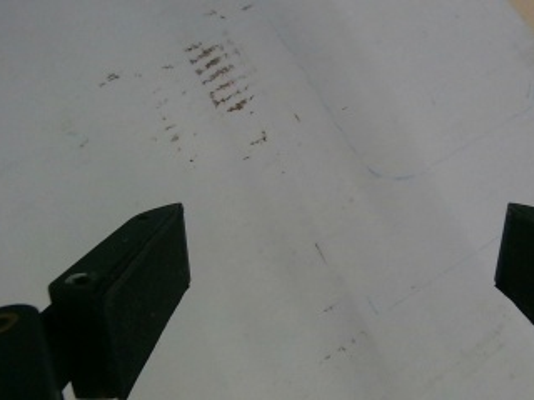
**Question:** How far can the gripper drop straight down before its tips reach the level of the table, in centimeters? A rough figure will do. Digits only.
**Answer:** 15

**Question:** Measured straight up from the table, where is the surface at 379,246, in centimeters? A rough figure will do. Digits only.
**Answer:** 0

